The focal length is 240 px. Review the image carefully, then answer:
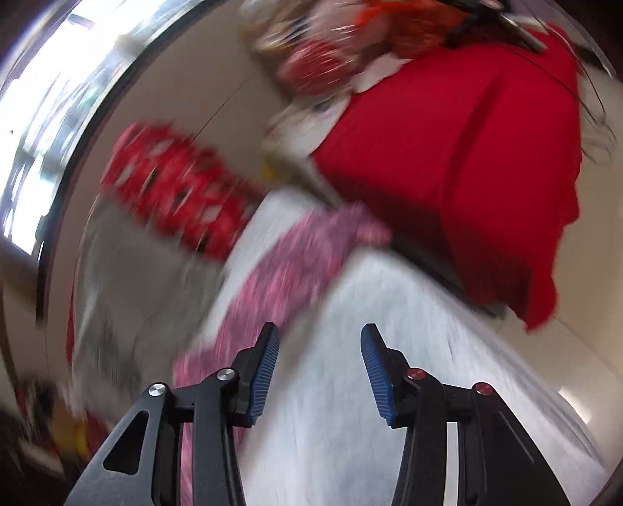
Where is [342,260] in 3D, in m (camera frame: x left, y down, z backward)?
(-0.025, -0.004, -0.219)

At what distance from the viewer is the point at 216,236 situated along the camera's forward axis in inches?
17.01

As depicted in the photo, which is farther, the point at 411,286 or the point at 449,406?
the point at 411,286

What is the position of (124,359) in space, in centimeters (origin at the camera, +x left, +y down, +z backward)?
(37.1, 18.2, -32.7)

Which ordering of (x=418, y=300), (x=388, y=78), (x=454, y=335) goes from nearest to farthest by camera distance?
1. (x=454, y=335)
2. (x=418, y=300)
3. (x=388, y=78)

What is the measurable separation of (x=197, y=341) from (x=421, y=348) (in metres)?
0.340

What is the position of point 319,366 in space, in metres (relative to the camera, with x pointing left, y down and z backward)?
(-0.003, 0.081, -0.181)

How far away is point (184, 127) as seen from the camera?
20.11 inches

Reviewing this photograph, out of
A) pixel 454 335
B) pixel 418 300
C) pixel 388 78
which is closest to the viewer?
pixel 454 335

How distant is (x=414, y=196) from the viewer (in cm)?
22.7

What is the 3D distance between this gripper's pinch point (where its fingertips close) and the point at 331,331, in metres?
0.063

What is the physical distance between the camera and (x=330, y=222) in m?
0.247

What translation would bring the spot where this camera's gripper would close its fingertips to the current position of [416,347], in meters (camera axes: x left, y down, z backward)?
(-0.069, 0.021, -0.020)

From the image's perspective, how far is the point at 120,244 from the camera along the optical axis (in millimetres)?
293

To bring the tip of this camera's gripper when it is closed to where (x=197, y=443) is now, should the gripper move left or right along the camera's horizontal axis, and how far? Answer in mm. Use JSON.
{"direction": "left", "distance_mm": 32}

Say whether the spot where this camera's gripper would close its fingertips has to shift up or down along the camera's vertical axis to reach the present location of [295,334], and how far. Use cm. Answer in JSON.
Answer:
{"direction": "down", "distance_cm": 2.6}

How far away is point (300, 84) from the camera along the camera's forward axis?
0.386 metres

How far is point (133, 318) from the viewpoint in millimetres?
309

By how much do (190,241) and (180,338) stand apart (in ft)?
0.595

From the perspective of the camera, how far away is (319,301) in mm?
211

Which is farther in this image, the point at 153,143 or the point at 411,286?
the point at 153,143

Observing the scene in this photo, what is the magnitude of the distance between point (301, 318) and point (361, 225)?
0.109m

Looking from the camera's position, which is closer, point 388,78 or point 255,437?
point 255,437

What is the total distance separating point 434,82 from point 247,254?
1.208 feet

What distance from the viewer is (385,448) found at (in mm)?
120

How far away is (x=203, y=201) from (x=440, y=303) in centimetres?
41.7

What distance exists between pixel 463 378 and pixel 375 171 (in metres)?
0.240
